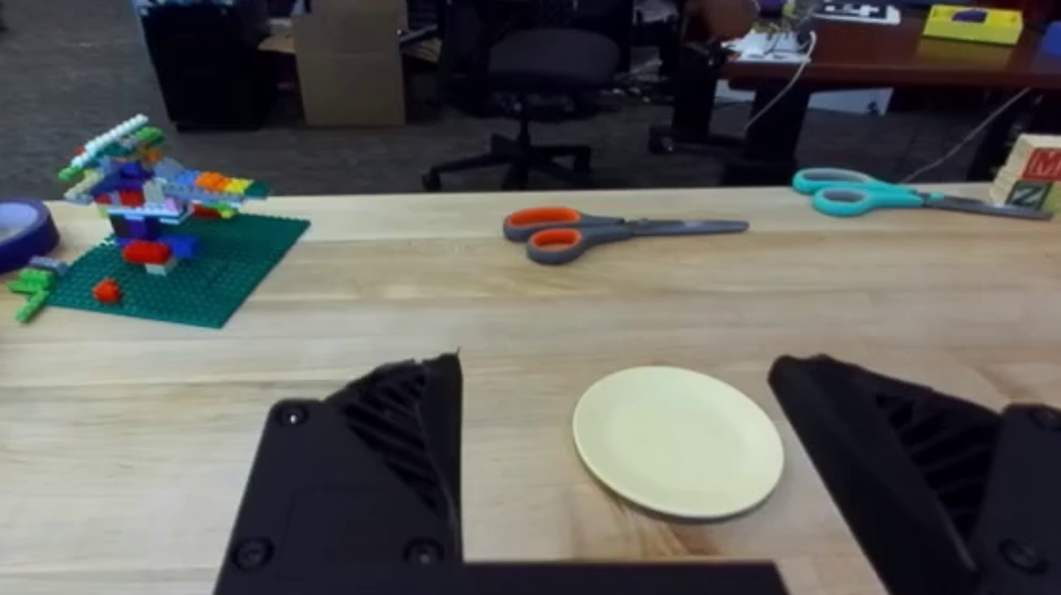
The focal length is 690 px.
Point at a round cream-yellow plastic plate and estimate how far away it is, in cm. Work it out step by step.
Pixel: (679, 442)
Edges: (576, 408), (778, 475)
Size in pixels = √((778 - 576)² + (475 - 408)²) = 213 px
Physical size ≈ 11.4 cm
Depth = focal length × physical size / size in pixels = 690 × 11.4 / 213 = 36.9 cm
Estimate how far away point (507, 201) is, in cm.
64.4
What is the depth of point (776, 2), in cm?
138.5
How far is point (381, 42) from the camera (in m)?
2.929
